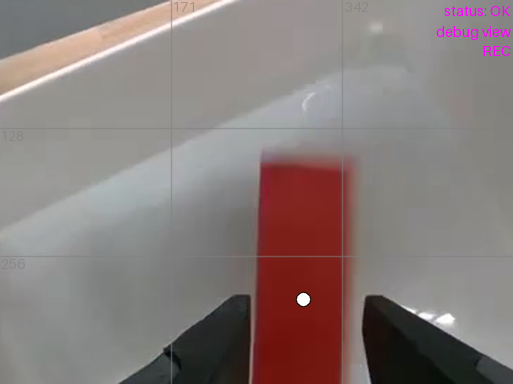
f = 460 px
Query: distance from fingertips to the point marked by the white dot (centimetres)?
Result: 0.8
